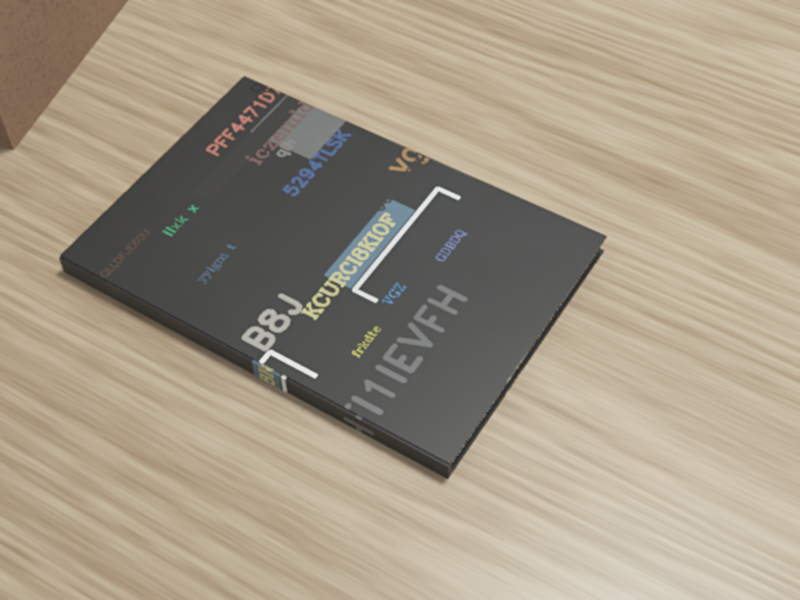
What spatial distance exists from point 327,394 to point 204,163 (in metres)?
0.133

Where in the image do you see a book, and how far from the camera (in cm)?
(340, 268), 50.0 cm

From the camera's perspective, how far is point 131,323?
1.630 ft

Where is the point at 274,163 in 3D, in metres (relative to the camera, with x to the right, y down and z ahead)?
(-0.054, -0.059, 0.536)

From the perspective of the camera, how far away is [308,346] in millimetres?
476

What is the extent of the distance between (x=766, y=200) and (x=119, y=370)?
28.1 centimetres

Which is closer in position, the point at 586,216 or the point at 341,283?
the point at 341,283

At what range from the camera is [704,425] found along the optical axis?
464 mm

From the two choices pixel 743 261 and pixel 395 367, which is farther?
pixel 743 261

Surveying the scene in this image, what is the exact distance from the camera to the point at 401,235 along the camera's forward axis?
0.510 m

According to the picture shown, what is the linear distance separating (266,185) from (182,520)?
15.5 cm

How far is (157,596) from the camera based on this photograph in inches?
16.74

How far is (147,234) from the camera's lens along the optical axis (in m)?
0.512

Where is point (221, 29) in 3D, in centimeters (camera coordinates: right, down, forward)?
(-8.7, -13.2, 60.6)

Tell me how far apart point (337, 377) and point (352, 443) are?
0.084 feet

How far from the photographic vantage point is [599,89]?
57.6cm

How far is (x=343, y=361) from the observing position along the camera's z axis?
47.2 cm

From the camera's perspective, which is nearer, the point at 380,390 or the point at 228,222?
the point at 380,390
